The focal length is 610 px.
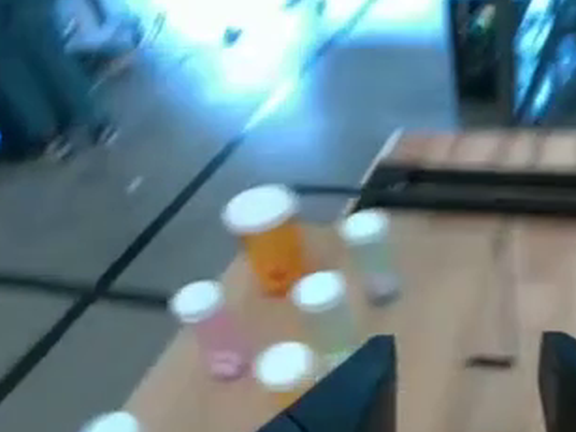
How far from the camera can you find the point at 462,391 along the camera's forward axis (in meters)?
0.49

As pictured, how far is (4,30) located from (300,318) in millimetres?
3151

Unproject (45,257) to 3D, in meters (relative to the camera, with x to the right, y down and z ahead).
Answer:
(-0.879, 0.160, 2.467)

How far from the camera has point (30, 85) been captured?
3258 mm

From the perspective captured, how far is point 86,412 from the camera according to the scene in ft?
5.76

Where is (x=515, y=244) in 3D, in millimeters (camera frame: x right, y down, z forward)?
(247, 30, 628)

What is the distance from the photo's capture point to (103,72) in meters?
4.17

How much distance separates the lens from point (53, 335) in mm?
2066

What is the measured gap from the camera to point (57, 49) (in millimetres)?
3268

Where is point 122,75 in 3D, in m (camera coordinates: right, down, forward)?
(-0.975, -0.848, 4.033)

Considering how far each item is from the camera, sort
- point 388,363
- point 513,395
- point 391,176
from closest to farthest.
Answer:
point 388,363, point 513,395, point 391,176

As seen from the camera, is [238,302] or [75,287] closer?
[238,302]

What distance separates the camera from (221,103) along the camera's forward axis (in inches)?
130.83

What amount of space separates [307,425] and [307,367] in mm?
226

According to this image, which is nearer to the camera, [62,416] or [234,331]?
[234,331]

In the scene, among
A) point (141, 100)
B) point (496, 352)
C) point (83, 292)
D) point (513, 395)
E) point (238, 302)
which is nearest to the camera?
point (238, 302)

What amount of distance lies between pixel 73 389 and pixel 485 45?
1.98 m

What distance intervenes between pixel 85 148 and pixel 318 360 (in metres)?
3.08

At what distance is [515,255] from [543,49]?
2.24 m

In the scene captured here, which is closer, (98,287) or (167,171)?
(98,287)

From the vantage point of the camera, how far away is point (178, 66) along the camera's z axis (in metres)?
3.94

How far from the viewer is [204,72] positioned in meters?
3.78

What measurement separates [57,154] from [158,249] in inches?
47.77
